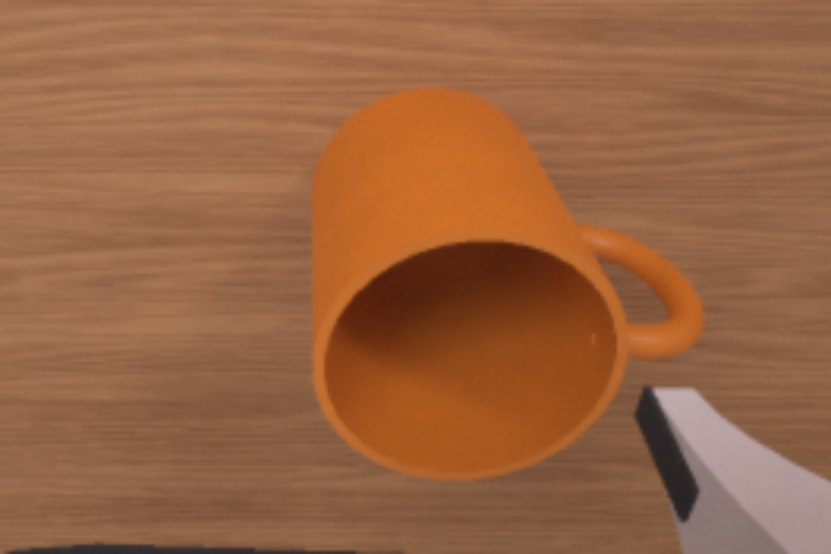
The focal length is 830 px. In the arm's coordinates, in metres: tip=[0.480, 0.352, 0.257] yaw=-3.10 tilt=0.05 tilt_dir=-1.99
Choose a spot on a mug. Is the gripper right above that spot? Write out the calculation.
Mug: pixel (476, 313)
Going straight down, the gripper lands at: (310, 77)
Offset right in the image ≈ 0.060 m
Offset up in the image ≈ -0.076 m
Image right, in the arm's axes = (cos(yaw), sin(yaw)) = (cos(-3.10), sin(-3.10)) = (-0.999, -0.042)
Image up, in the arm's axes = (-sin(yaw), cos(yaw)) = (0.042, -0.999)
Move = offset right × image right + offset up × image up = 0.060 × (-0.999, -0.042) + (-0.076) × (0.042, -0.999) = (-0.063, 0.073) m
Goal = tip + move = (0.480, 0.352) + (-0.063, 0.073) = (0.417, 0.425) m
Length of the move = √((-0.063)² + 0.073²) = 0.096 m
Lined up (within 0.02 m)? 0.096 ≥ 0.02, so no
